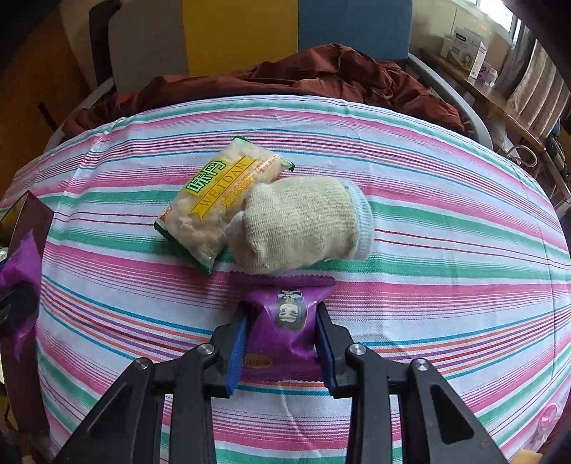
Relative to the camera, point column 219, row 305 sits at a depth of 12.6 cm.
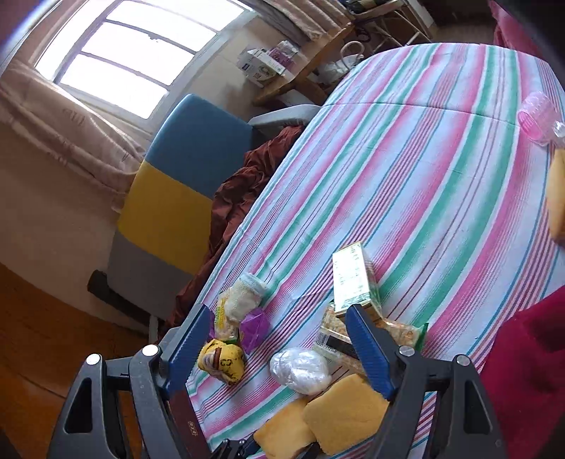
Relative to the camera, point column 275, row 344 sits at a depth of 25.4 cm.
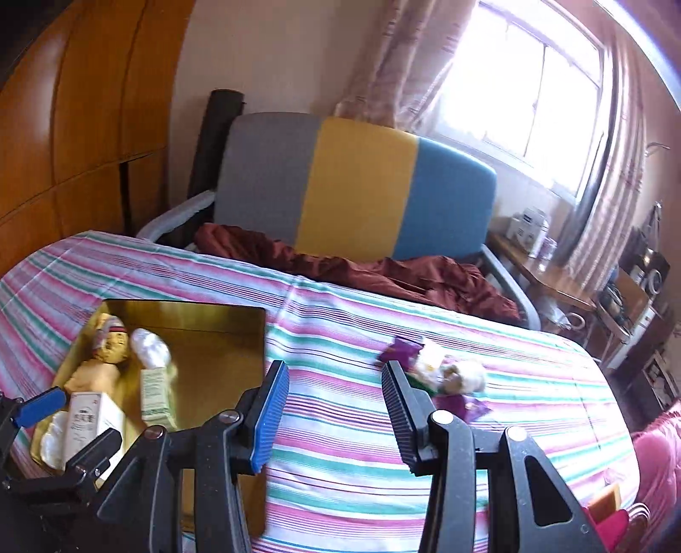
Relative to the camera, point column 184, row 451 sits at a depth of 6.1 cm.
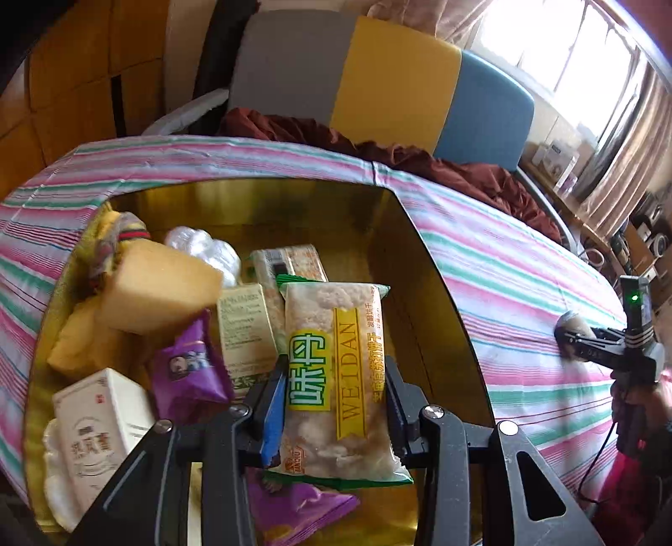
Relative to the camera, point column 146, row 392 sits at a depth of 11.1 cm.
